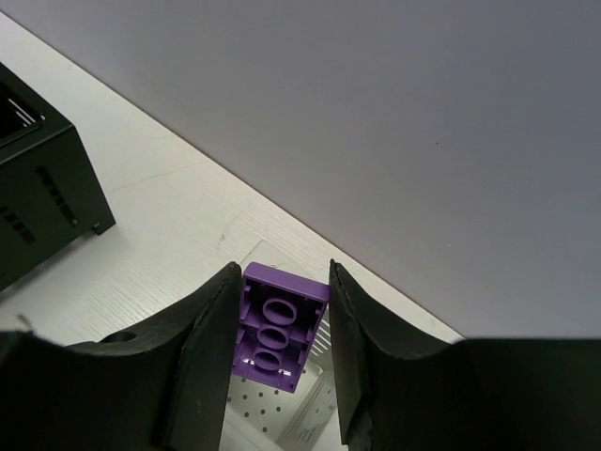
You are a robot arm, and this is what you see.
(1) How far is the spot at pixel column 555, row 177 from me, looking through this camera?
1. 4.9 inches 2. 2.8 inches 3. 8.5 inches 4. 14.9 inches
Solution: 3. 8.5 inches
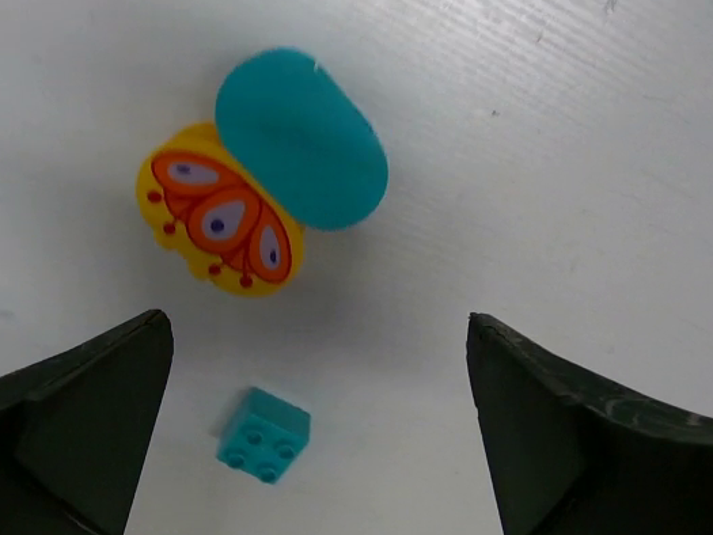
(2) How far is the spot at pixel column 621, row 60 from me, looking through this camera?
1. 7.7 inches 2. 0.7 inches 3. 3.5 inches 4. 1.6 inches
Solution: 1. 7.7 inches
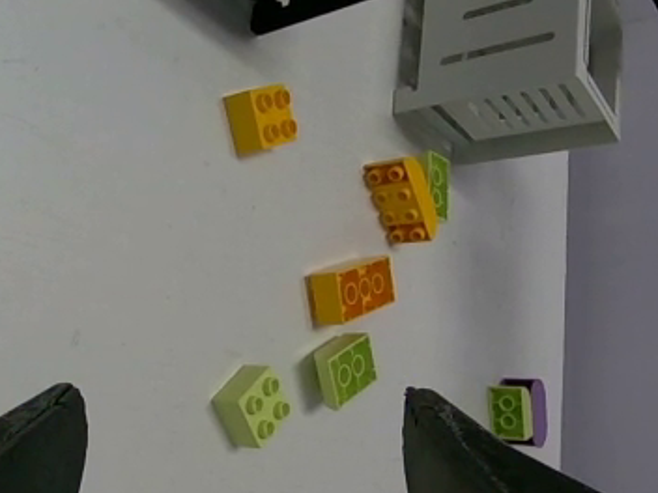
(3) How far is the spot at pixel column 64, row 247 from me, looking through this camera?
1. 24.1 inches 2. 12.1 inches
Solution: 2. 12.1 inches
